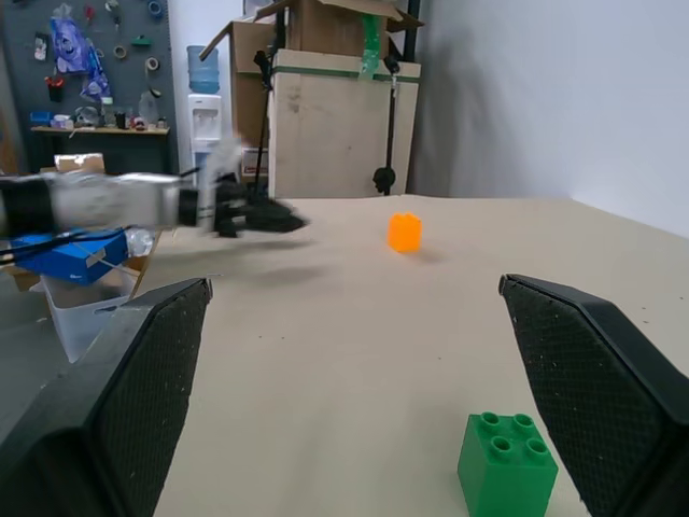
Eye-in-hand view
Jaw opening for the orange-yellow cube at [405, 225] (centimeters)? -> 3.9cm wide.
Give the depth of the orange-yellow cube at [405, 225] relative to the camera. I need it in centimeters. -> 51.0cm, roughly.
